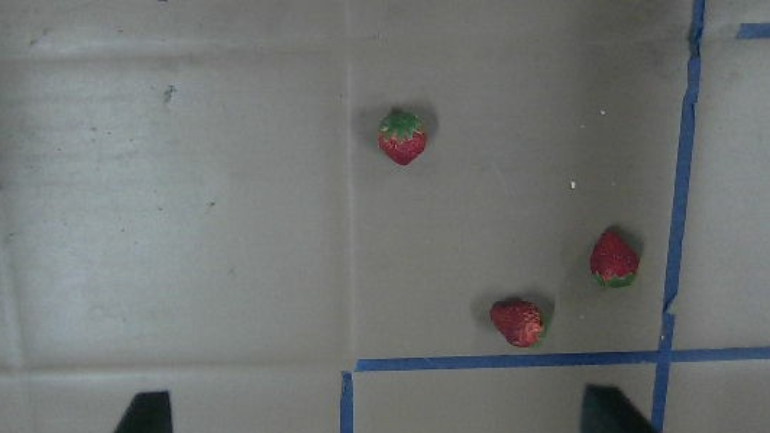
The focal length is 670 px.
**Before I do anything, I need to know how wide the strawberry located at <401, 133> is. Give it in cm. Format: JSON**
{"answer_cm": 3.2}

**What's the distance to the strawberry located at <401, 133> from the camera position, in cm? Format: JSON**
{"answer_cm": 43.8}

